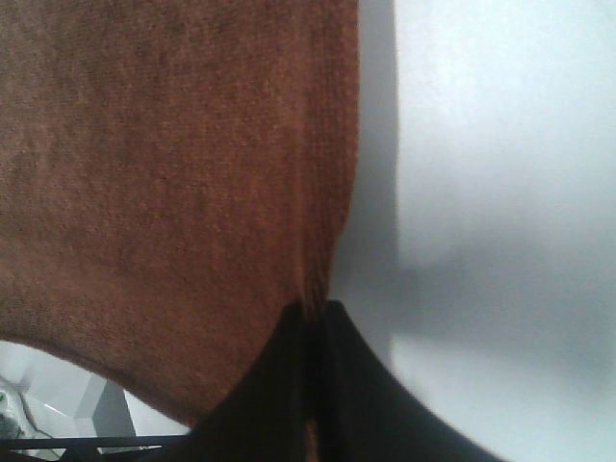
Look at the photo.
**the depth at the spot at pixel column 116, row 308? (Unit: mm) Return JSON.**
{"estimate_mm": 170}

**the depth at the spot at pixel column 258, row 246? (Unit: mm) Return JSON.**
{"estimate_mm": 133}

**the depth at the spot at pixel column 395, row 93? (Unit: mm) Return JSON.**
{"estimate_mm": 102}

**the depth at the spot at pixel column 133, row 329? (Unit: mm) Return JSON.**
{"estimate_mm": 168}

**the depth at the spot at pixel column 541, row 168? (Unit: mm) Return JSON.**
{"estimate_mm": 94}

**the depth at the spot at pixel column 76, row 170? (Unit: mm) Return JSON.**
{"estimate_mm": 161}

